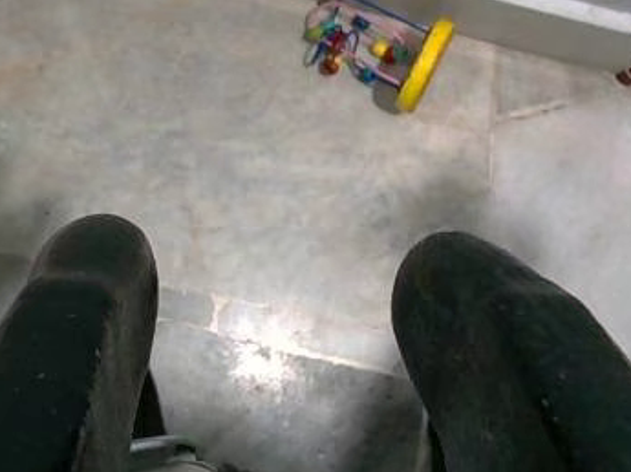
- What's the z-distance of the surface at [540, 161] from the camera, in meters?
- 0.710 m
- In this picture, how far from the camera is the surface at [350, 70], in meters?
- 0.676 m
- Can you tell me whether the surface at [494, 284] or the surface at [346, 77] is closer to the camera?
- The surface at [494, 284]
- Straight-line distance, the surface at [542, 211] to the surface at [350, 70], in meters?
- 0.219 m
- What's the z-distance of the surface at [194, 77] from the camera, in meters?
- 0.649 m
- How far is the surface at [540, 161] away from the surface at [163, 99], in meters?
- 0.351 m
